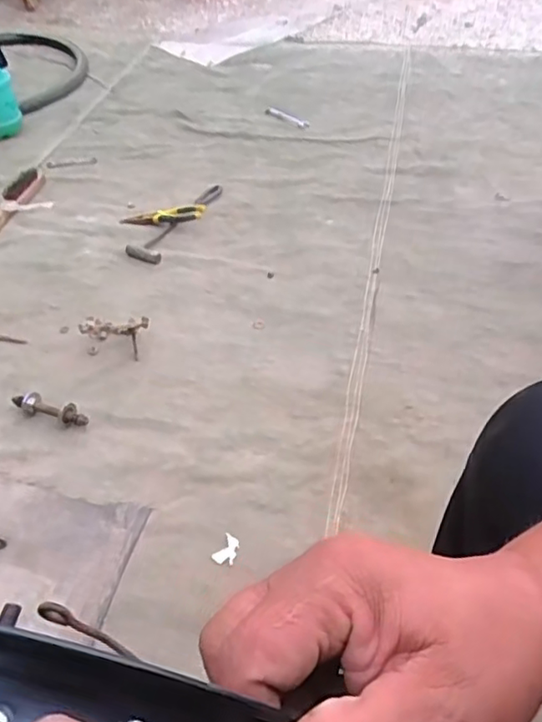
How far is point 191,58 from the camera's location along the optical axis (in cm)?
199.3

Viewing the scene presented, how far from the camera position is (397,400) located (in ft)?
3.06

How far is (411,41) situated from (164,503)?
1799mm

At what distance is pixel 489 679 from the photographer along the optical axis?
174mm

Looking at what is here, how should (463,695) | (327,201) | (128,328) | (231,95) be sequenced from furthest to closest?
(231,95) → (327,201) → (128,328) → (463,695)

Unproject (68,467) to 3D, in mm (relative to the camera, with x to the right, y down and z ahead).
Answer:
(-299, 158, 903)

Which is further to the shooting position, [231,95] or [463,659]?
[231,95]

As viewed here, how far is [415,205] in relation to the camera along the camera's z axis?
1.31 m

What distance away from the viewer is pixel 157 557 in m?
0.79

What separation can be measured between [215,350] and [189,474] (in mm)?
245

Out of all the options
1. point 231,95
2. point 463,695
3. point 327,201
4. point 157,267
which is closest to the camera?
point 463,695

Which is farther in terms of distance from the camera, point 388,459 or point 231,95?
point 231,95

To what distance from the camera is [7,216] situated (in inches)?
52.75

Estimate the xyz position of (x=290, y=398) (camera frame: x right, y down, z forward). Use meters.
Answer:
(0.032, 0.061, 0.960)

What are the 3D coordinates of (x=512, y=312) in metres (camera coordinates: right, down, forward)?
(0.442, -0.089, 1.049)

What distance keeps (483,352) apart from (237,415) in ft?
1.40

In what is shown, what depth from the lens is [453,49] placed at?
1.79 metres

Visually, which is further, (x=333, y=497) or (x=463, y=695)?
(x=333, y=497)

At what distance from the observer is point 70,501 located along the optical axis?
0.86m

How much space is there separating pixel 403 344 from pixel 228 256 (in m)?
0.43

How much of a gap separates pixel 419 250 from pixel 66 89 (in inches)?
47.67

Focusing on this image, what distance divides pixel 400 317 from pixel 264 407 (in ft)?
1.02

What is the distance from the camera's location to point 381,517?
79.1 centimetres
